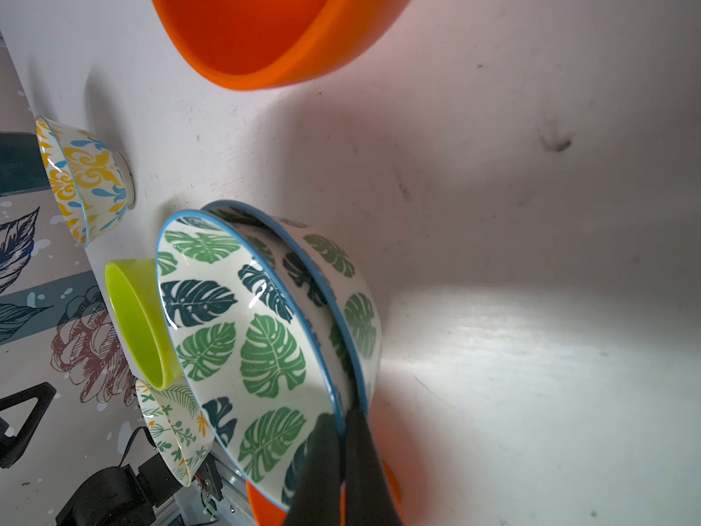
<question>Judging by depth only, is the surface at 79,133 nearer to the viewer than the leaf bowl located at 245,328? Reply YES or NO.</question>
<answer>NO</answer>
<question>How big is the depth gap between the surface at 211,126 and the surface at 643,411 in m? A rough figure will do. Just the number.</question>
<answer>0.10</answer>
<question>Which sits closer to the camera, the surface at 591,203 or the surface at 412,426, in this frame?</question>
<answer>surface at 591,203</answer>
<question>how far away is the surface at 256,250 from the camera in this shot
Use m. A rough figure will do. Just the number.</question>
<answer>0.08</answer>
<question>What depth does the camera see the surface at 622,65 at in m? A rough figure will do. Just the number.</question>
<answer>0.08</answer>
<question>Report the point-to-point distance between the surface at 643,411 and the leaf bowl located at 245,328. Use m. A rough figure will do. Just the number.</question>
<answer>0.17</answer>
<question>What's the length of the vector from the surface at 79,133 to the surface at 211,126 in m? A rough figure will do. Just the number.</question>
<answer>0.18</answer>
